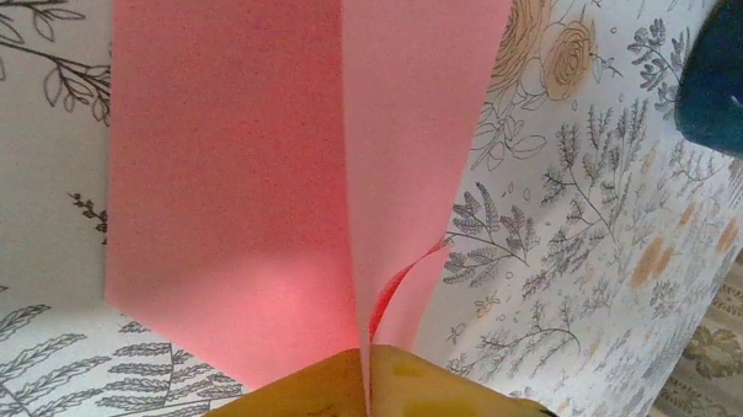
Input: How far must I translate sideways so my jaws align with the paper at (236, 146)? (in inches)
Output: left 1.0 inches
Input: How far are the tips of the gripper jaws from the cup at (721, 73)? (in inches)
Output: 8.9 inches
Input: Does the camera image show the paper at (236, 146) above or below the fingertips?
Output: above
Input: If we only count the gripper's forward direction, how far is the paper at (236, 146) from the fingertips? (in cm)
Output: 1.8 centimetres
